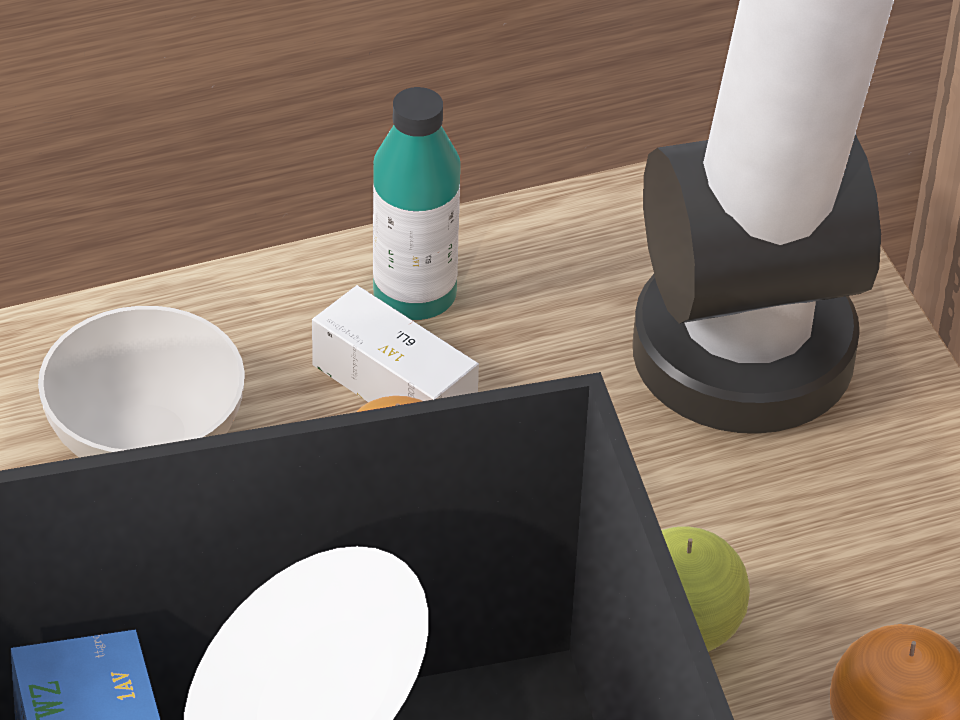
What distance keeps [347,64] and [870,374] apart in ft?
4.562

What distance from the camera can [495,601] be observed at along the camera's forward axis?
1.704m

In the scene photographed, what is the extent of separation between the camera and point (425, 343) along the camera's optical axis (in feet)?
6.116

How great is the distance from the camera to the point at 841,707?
1.676 m

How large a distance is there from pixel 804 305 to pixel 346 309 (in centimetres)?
27.7

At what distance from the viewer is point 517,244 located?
6.517 feet

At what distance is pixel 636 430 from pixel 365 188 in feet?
4.080

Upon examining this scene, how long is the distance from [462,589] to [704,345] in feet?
0.891

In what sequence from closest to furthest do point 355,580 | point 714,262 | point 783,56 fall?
point 355,580 < point 783,56 < point 714,262

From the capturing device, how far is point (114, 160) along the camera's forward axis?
3.102m

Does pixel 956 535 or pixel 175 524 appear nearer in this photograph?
pixel 175 524

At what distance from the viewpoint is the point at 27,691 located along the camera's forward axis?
1.546 meters

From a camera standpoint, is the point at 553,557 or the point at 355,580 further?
the point at 553,557

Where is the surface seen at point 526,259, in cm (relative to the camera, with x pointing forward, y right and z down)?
(197.7, 3.0, -6.4)

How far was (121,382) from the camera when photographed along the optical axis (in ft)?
6.158

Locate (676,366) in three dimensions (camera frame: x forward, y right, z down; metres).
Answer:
(1.865, 0.119, 0.004)

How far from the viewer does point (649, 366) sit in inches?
74.10
